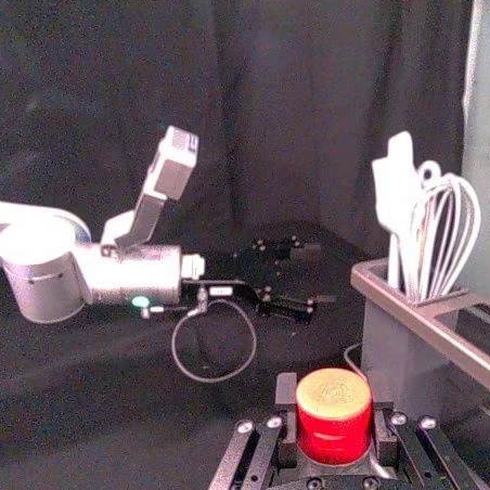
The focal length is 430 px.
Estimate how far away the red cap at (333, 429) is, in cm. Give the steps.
Actual size ≈ 2.7 cm
Opposite edges: (333, 368), (333, 464)
Size in pixels = 464 - 368 = 96 px
Depth = focal length × actual size / size in pixels = 430 × 2.7 / 96 = 12.1 cm
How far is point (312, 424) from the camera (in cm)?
11.9
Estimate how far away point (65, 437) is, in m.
0.366
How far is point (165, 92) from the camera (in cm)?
74.7
